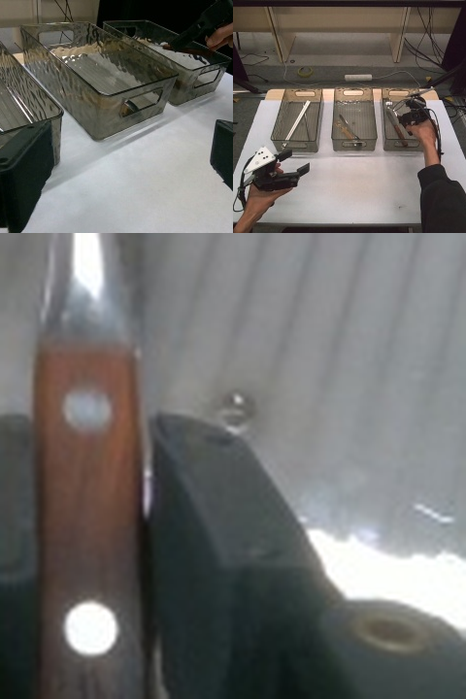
| estimated depth of the surface at (456,432) | 20 cm |
| depth of the surface at (207,668) | 8 cm |
| the surface at (381,297) observed depth | 20 cm |
| the surface at (377,453) depth from viewpoint | 19 cm |
| the surface at (385,420) camera depth | 20 cm |
| camera depth of the surface at (298,387) | 20 cm |
